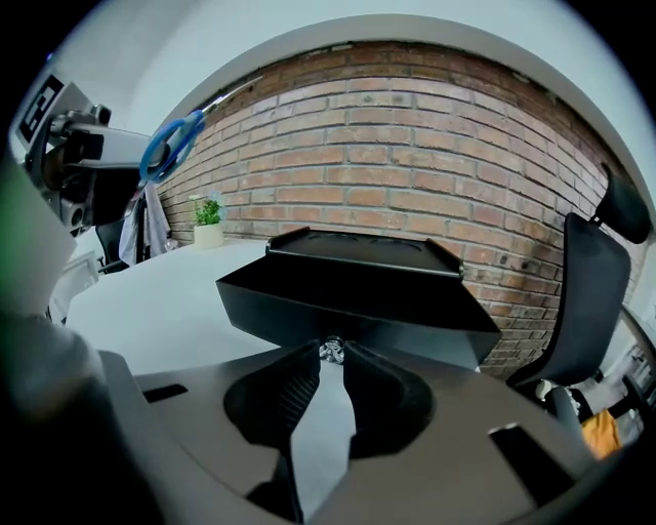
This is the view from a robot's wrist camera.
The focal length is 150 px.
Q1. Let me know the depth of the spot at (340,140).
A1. Approximately 38.8 cm

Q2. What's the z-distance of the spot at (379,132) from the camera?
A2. Approximately 35.0 cm

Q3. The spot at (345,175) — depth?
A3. Approximately 41.9 cm

